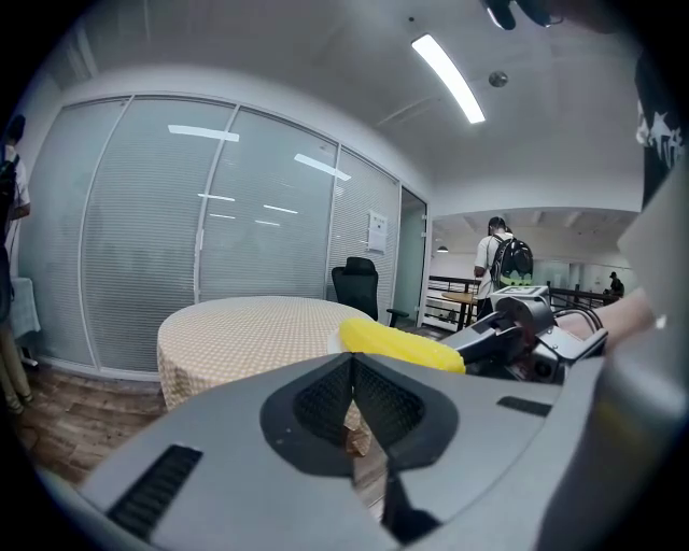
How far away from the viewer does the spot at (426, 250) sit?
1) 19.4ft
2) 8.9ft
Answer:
2
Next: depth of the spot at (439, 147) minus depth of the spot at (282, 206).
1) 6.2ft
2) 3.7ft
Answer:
2
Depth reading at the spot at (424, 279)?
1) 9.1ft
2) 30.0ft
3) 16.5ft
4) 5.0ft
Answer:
1
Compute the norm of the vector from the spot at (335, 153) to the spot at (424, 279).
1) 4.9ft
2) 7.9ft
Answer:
2
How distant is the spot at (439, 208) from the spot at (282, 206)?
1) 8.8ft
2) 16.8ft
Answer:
1
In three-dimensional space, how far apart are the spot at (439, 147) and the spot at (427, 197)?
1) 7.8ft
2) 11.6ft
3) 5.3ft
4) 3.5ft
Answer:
4
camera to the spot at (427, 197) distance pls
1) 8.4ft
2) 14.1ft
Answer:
1
